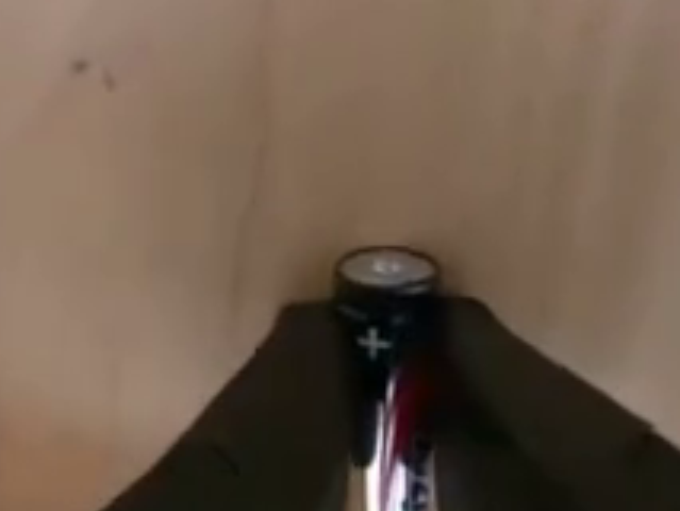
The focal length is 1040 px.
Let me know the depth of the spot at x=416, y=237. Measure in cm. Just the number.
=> 9.2
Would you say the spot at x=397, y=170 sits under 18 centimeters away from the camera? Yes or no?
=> yes
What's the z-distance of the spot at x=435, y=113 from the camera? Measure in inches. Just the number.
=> 3.4
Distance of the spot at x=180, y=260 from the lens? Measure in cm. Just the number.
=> 9.3
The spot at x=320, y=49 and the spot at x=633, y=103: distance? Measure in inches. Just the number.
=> 1.0
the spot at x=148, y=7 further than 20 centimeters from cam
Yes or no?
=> no
